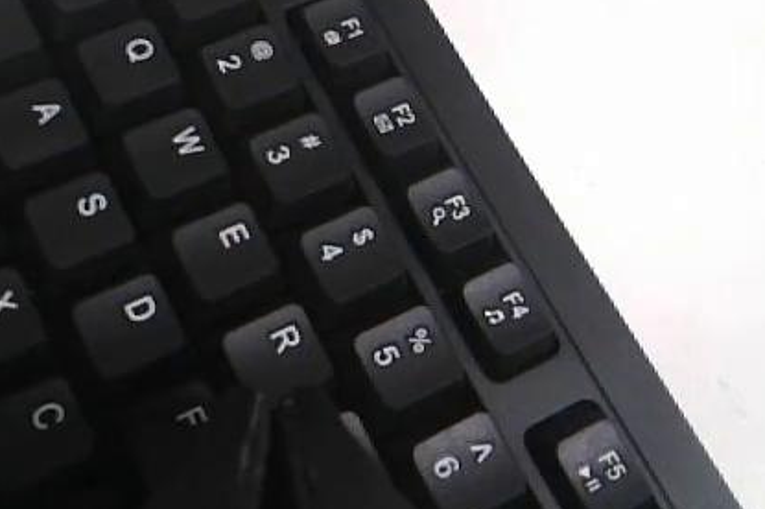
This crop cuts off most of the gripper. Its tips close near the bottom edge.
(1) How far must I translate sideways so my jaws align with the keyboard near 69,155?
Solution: 3.2 cm to the left, approximately.
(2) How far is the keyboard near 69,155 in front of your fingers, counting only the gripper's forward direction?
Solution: Approximately 4.5 cm.
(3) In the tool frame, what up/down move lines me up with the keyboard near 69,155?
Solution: Move 3.5 cm up.
